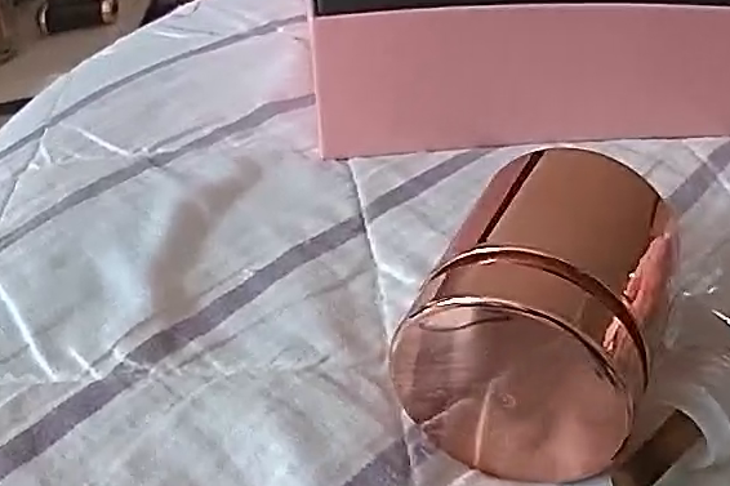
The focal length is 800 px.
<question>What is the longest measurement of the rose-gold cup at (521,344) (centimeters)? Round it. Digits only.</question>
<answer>7</answer>
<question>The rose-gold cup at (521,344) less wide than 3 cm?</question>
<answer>no</answer>
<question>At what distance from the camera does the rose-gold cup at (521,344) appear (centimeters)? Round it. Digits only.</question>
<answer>13</answer>
